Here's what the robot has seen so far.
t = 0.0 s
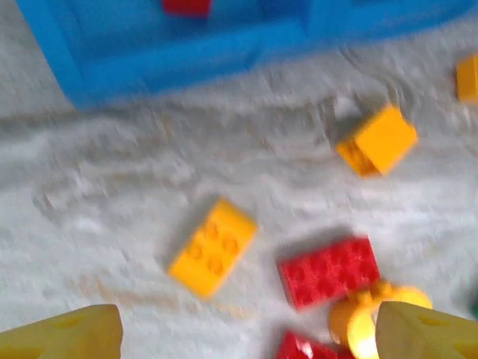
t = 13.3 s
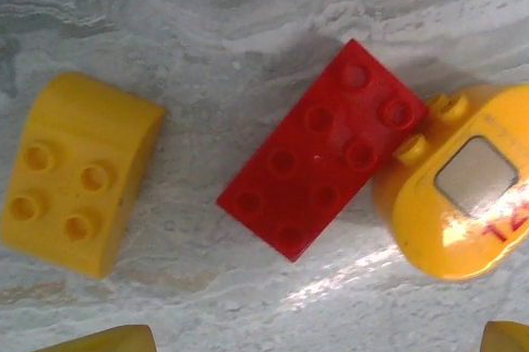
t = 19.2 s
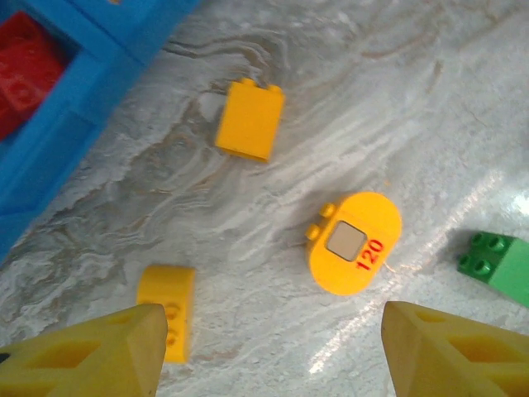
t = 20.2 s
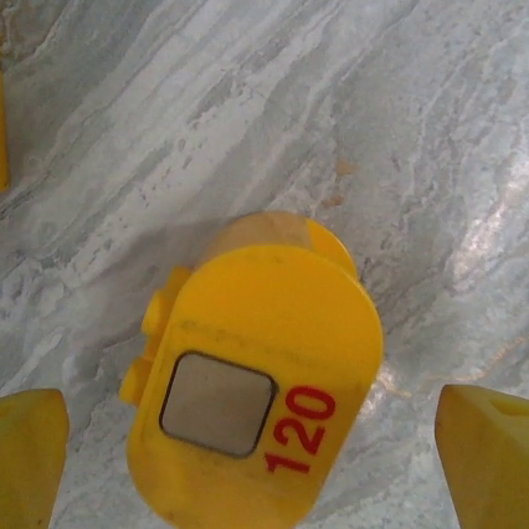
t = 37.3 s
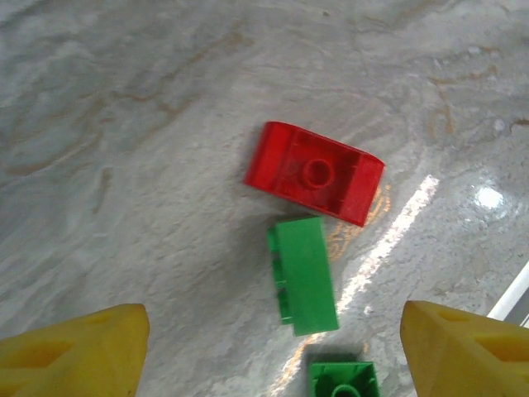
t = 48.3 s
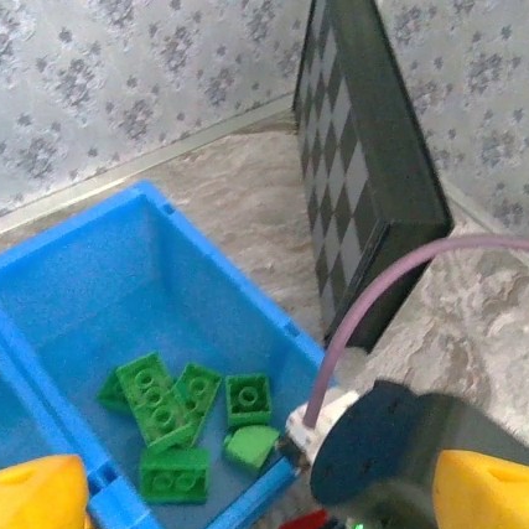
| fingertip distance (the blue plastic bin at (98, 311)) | 14 in. |
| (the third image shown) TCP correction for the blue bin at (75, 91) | 4 in to the left; 2 in up. |
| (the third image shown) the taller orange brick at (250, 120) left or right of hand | Left. |
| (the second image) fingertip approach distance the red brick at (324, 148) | 2 in. |
